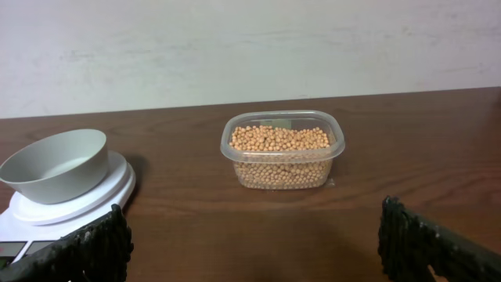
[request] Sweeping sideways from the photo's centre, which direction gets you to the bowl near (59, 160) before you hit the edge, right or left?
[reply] Left.
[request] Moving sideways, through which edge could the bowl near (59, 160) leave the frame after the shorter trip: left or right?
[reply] Left.
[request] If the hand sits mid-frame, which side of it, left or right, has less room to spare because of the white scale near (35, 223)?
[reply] Left.
